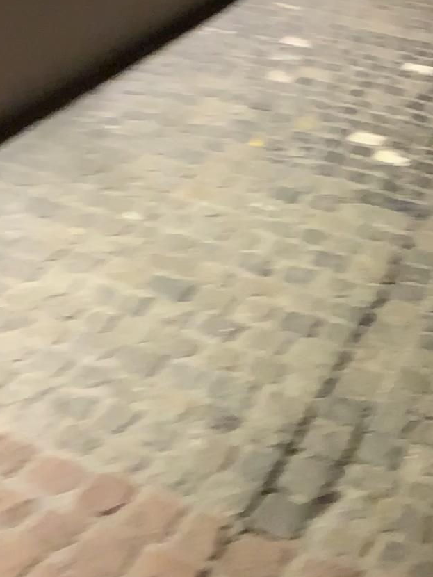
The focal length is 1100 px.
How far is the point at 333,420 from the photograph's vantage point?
210 cm

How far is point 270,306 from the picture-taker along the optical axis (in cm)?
246

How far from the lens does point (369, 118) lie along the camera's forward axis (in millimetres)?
3542

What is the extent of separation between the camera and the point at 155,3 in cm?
398

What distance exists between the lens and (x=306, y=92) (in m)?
3.69

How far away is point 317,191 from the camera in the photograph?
302cm

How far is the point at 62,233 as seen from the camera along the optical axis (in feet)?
8.68

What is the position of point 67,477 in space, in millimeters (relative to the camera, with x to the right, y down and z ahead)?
(-251, 321, 1887)

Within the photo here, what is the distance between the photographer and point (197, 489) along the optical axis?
190 centimetres

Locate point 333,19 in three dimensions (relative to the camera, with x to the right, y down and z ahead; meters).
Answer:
(0.47, -1.10, 4.47)

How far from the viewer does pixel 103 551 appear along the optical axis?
5.74 ft

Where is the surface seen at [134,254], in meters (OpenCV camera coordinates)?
(-0.19, -0.08, 2.60)
